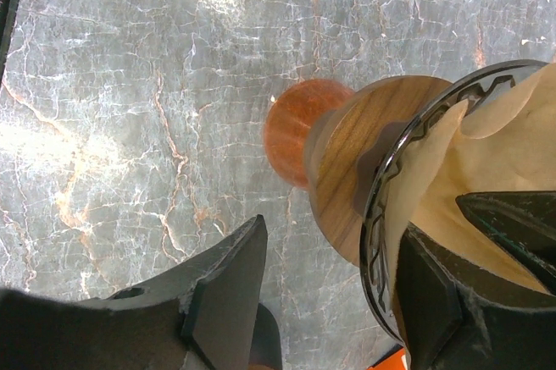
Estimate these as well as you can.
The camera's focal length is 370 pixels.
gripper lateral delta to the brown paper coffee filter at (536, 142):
3 in right
